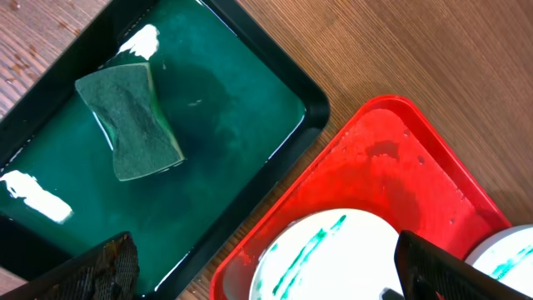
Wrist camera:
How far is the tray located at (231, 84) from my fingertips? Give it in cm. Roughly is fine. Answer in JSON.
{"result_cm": 19}
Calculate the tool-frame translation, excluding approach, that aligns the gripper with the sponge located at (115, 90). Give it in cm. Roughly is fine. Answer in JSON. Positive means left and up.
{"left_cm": 12, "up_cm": 2}
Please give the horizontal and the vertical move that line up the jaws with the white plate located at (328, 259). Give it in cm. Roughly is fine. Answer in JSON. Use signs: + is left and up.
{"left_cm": -7, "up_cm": -17}
